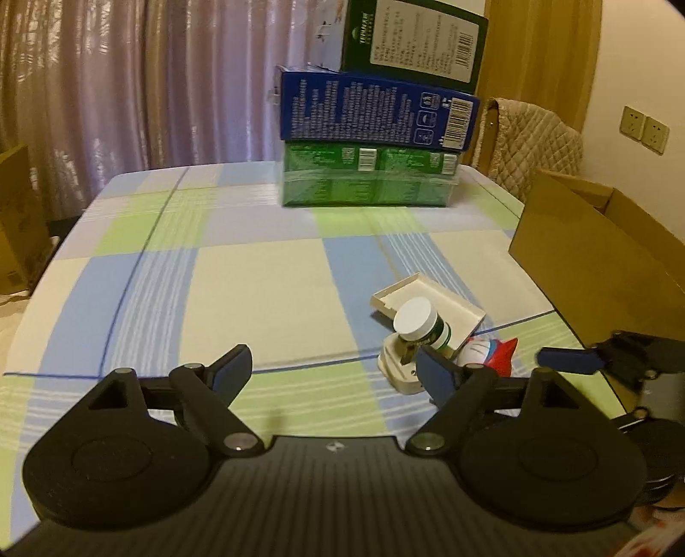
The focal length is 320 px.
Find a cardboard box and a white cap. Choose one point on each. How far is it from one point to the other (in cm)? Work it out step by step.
Cardboard box: pixel (422, 41), depth ~ 32.1 cm
White cap: pixel (417, 316), depth ~ 21.4 cm
Gap across the image ~ 33.0 cm
Depth gap = 32.1 - 21.4 = 10.7 cm
Distance = sqrt(gap across the image**2 + depth gap**2) = sqrt(33.0**2 + 10.7**2) = 34.7 cm
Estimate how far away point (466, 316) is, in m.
0.296
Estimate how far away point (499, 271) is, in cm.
37.0
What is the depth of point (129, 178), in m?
0.487
